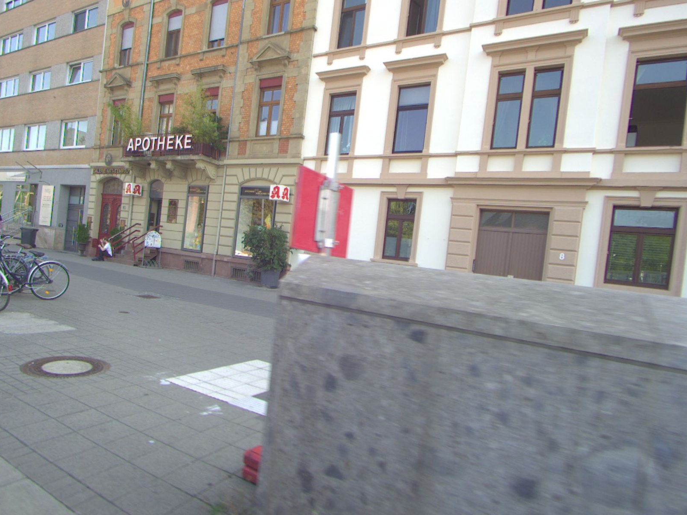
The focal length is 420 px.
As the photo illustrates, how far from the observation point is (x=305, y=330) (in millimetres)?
8014

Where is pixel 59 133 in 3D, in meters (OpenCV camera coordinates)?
(-16.06, -6.75, 23.23)

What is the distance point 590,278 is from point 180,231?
49.7 feet

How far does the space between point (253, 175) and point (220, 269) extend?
3.83m

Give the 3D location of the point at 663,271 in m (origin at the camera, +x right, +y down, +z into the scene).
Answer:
(7.68, 0.33, 10.66)

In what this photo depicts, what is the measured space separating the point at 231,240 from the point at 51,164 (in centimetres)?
1469

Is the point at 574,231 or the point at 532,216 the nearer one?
the point at 574,231

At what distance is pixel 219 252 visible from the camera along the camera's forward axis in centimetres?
1670

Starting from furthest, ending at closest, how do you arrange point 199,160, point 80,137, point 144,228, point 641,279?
point 80,137 > point 144,228 > point 199,160 > point 641,279

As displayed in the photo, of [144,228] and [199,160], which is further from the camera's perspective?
[144,228]

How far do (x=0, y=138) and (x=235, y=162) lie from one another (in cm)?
2145

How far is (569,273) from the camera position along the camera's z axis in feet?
36.4

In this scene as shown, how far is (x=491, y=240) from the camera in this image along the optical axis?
12.4 meters

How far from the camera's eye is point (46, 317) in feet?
20.9

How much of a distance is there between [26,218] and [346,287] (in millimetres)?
29643

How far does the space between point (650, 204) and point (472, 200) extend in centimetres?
407

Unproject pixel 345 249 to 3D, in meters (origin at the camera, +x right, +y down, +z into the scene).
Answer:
(0.01, -0.04, 2.59)

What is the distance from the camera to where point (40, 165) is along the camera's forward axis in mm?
23930

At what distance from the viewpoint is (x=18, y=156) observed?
2520 cm

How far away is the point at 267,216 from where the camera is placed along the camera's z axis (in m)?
18.0

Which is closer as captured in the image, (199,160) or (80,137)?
(199,160)

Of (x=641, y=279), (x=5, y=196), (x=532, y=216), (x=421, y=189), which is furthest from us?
(x=5, y=196)

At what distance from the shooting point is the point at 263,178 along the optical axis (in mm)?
15927
